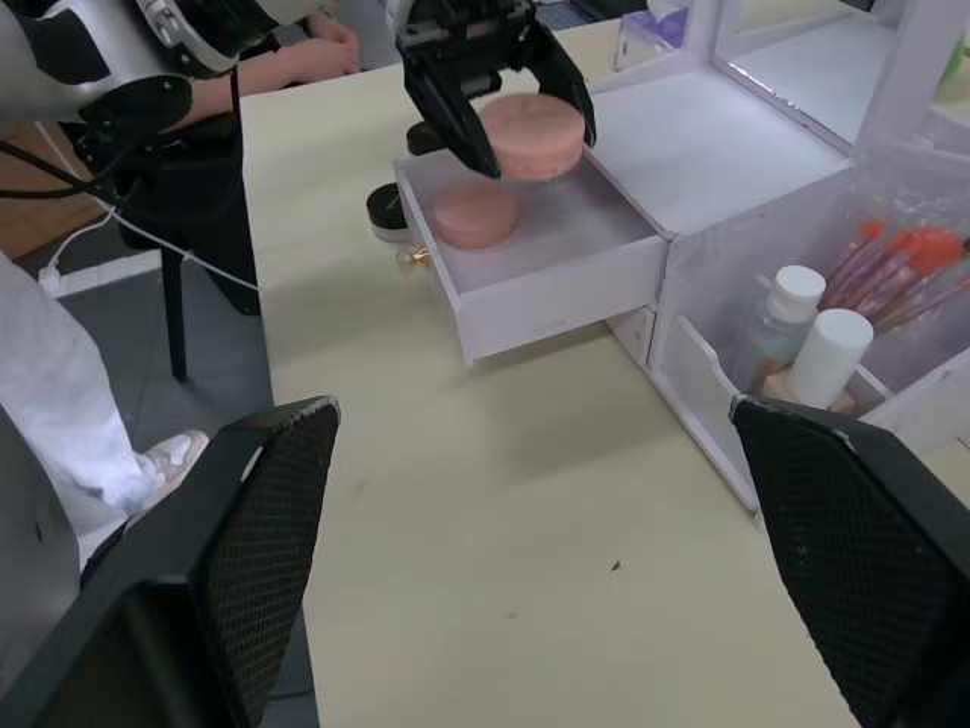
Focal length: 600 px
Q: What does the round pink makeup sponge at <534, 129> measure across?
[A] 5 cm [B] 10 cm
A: A
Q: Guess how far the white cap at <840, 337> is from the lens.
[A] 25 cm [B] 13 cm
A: A
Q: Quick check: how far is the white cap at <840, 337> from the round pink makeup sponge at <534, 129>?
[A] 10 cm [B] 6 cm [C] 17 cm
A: C
